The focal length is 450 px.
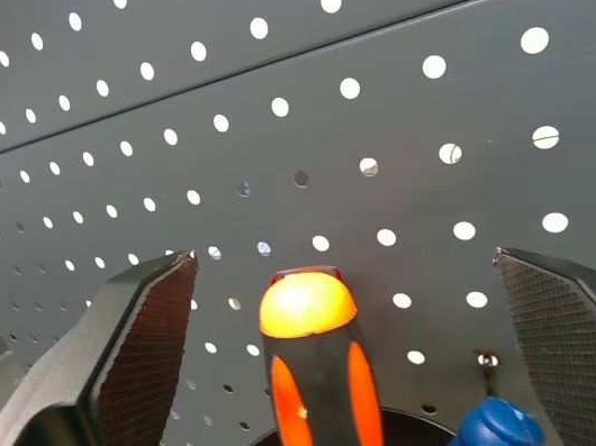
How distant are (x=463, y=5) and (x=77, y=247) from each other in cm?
21.3

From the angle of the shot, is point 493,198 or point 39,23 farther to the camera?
point 39,23

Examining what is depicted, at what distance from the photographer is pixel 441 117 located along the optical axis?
0.430 ft

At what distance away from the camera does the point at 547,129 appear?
0.390ft

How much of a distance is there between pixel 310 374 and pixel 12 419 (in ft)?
0.222

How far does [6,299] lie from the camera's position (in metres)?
0.293

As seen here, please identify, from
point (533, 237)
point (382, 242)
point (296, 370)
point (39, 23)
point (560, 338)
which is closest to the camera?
point (560, 338)

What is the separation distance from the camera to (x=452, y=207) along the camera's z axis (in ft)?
0.456

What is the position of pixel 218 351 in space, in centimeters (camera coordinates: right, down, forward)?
(-3.8, 6.2, 21.6)

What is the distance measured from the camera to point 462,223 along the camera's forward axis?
13.9cm

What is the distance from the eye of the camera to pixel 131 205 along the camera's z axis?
207 millimetres

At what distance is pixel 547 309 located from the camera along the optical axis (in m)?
0.082

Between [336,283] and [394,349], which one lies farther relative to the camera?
[394,349]

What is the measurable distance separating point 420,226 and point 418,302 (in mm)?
30

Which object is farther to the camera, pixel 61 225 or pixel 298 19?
pixel 61 225

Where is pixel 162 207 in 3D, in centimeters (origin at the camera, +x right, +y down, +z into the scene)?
(-6.0, -0.7, 19.9)

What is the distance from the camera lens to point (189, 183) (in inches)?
7.36

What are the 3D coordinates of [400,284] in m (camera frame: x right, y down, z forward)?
(0.037, 0.022, 0.159)

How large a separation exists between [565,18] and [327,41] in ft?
0.218

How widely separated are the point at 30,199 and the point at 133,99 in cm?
10.2

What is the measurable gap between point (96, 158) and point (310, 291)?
13.9cm

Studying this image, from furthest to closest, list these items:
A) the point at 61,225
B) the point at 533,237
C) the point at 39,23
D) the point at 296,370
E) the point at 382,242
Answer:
the point at 61,225
the point at 39,23
the point at 382,242
the point at 533,237
the point at 296,370

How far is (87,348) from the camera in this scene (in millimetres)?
65
